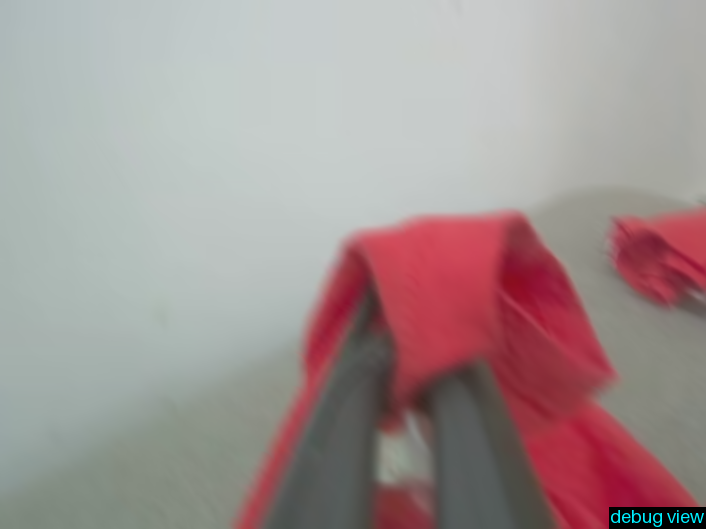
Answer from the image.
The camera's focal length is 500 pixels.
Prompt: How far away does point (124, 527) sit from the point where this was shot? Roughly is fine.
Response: Point (124, 527) sits about 268 millimetres away.

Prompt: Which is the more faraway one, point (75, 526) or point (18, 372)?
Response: That would be point (18, 372).

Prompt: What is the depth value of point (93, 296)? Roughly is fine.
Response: That's 434 millimetres.

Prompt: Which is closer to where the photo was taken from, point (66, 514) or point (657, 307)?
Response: It looks like point (66, 514) is nearer.

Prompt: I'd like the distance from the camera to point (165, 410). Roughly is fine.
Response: Maybe 502 millimetres.

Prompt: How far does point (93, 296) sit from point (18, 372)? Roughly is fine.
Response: Best guess: 83 millimetres.

